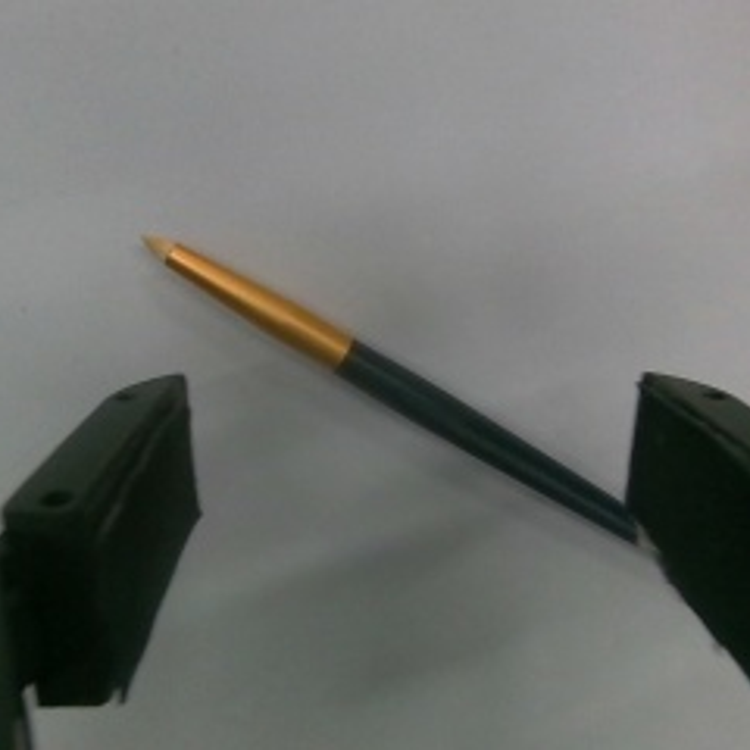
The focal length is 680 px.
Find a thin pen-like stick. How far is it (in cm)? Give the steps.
Position in the image: (407, 395)
Edge pixels: (145, 234), (635, 531)
Span in pixels = sqrt((635 - 145)**2 + (531 - 234)**2) = 573 px
Physical span ~ 11.2 cm
Depth = focal length * physical span / span in pixels = 680 * 11.2 / 573 = 13.3 cm
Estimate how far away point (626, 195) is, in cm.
13.3
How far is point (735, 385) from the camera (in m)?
0.143
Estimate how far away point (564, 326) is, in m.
0.134
